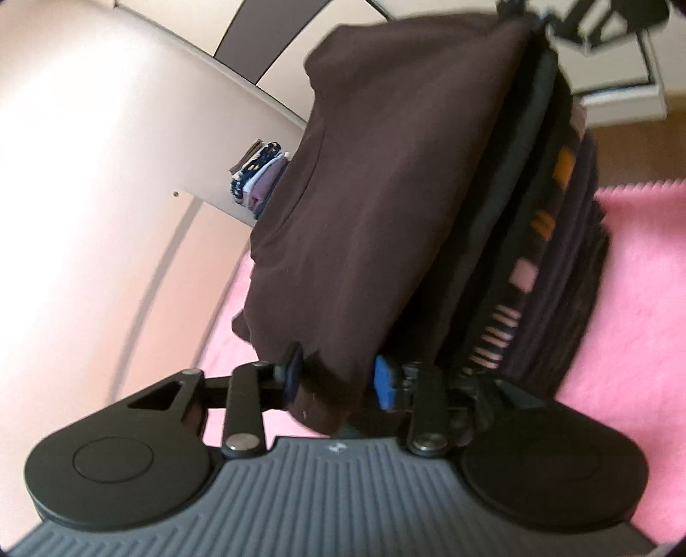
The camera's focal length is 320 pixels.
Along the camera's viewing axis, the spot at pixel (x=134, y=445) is 5.1 cm out.
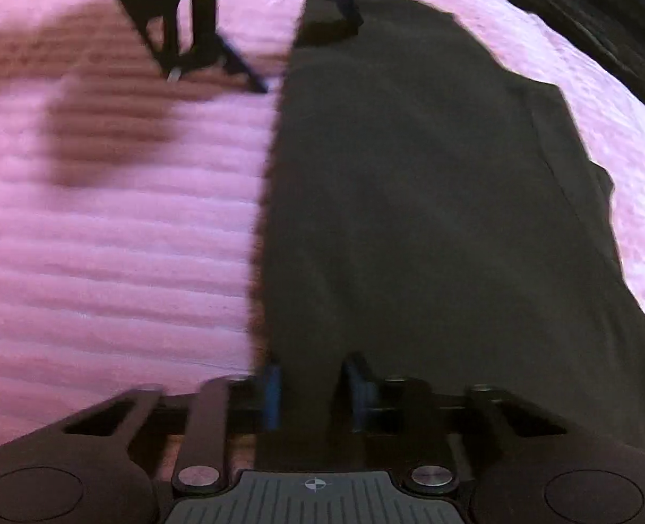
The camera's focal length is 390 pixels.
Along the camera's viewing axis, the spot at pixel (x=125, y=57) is 18.0 cm out.
